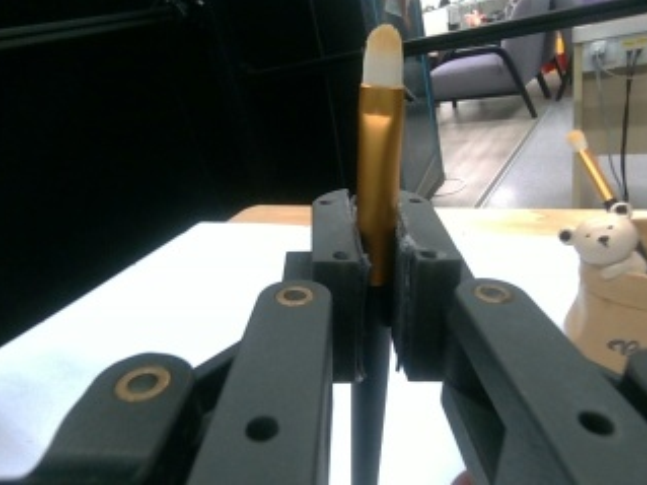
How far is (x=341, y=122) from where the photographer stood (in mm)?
1430

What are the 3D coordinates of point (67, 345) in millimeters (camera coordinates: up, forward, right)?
(-103, 441, -254)

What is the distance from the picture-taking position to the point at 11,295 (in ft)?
3.38

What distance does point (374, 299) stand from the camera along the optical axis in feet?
0.33

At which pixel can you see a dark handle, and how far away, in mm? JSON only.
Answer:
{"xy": [370, 402], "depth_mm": 117}

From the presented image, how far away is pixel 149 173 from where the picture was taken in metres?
1.32

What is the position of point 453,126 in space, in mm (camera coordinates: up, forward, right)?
(868, 3274, 974)

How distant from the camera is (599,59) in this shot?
4.045 ft

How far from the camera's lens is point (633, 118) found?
126.3cm

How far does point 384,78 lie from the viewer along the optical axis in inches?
3.66

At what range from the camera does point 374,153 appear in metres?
0.10

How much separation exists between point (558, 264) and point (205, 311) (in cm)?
32.3

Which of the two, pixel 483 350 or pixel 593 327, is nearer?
pixel 483 350

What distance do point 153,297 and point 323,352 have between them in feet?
1.52

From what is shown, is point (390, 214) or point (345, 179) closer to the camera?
point (390, 214)

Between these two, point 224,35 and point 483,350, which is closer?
point 483,350

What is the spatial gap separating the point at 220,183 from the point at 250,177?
11.4cm

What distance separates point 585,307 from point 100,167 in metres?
1.24
